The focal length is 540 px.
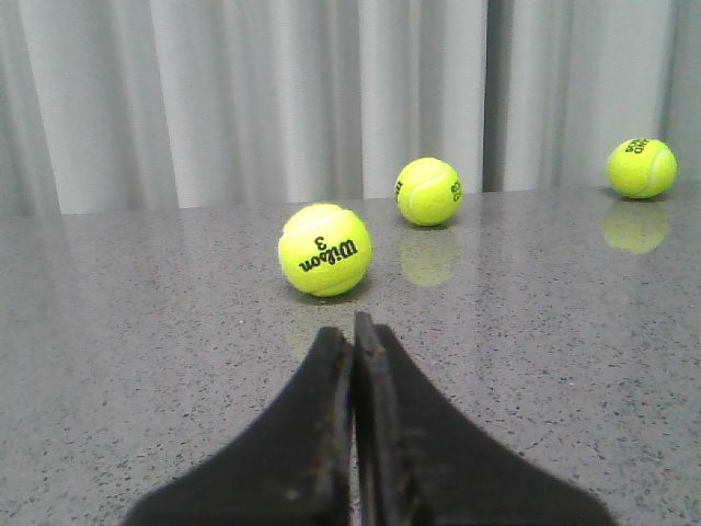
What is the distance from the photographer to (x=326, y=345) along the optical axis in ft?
0.341

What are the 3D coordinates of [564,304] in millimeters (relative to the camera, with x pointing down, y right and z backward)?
(44, 145, -367)

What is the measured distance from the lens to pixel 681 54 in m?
0.657

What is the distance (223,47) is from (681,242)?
1.697 feet

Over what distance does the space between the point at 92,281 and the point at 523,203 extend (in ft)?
1.474

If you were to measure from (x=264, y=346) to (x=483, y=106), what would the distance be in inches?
17.22

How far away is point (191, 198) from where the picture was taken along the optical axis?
668mm

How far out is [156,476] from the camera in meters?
0.235

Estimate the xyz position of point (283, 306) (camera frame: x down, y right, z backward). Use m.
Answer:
(0.049, -0.049, -0.388)

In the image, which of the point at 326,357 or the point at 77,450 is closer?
the point at 326,357

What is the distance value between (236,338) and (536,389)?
0.603 feet

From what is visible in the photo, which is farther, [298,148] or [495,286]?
[298,148]

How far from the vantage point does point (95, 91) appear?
63.8 centimetres

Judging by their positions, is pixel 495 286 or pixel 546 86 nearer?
pixel 495 286

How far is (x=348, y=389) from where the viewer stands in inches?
3.90

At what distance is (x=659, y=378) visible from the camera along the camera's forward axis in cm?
28.2

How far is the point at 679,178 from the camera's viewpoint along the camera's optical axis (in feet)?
2.302

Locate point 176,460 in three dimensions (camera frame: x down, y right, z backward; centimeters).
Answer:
(10.0, -7.8, -24.3)

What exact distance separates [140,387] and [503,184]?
51.1 cm

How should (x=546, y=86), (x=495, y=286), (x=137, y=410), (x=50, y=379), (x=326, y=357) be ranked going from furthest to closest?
1. (x=546, y=86)
2. (x=495, y=286)
3. (x=50, y=379)
4. (x=137, y=410)
5. (x=326, y=357)

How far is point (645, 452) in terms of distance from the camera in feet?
0.762

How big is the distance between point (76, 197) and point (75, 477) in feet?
1.639

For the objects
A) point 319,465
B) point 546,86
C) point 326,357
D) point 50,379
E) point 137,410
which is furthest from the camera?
point 546,86
